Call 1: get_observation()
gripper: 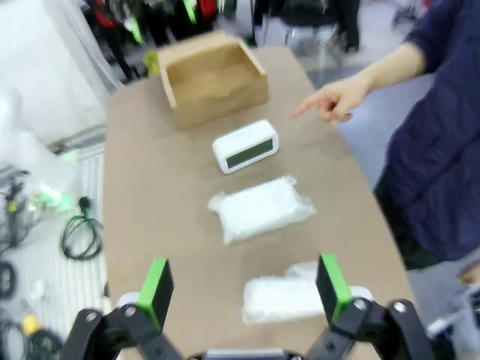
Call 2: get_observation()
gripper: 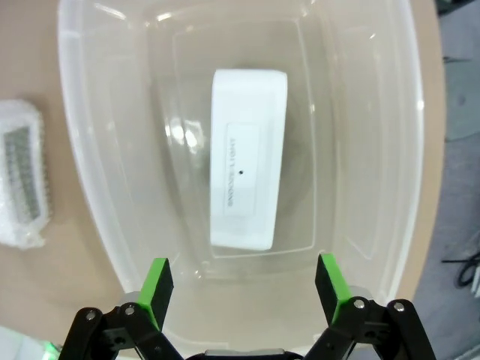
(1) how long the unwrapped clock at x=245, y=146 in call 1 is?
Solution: Best guess, 5.3in.
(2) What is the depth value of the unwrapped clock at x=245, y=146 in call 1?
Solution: The unwrapped clock at x=245, y=146 in call 1 sits about 21.5in away.
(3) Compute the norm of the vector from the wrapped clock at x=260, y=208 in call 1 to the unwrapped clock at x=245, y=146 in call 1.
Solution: Roughly 5.1in in a straight line.
